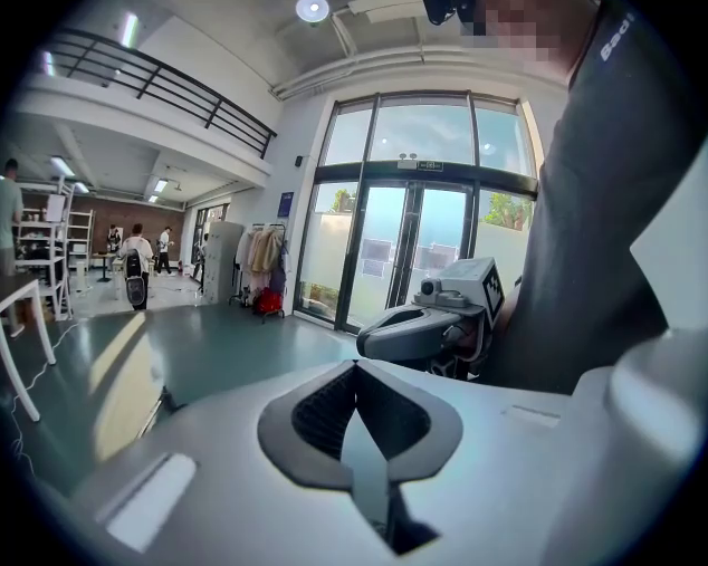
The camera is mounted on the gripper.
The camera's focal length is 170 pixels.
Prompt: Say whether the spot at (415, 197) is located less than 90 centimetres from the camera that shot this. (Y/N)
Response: N

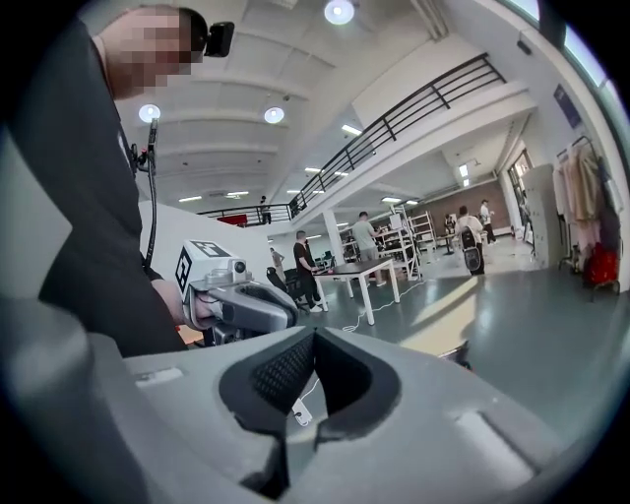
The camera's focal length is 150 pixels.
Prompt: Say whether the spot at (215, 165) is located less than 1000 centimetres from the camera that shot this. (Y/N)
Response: Y

